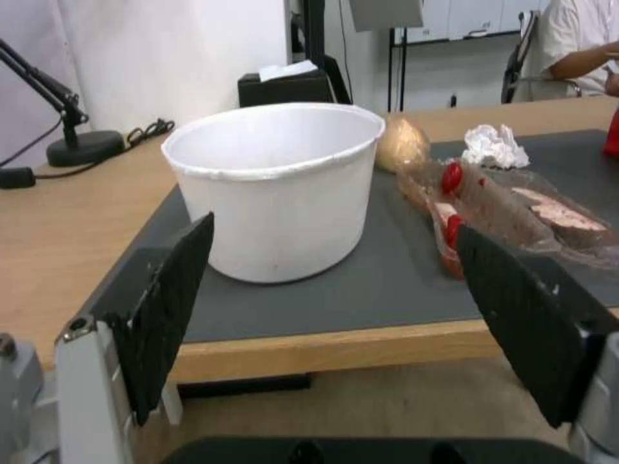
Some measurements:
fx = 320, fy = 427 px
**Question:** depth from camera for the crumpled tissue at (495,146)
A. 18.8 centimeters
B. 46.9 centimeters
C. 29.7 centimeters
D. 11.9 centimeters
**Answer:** B. 46.9 centimeters

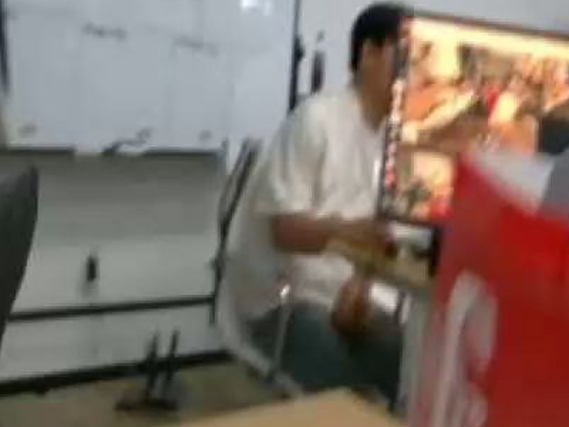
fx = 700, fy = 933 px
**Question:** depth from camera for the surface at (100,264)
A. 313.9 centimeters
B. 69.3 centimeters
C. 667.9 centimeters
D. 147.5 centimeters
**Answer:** A. 313.9 centimeters

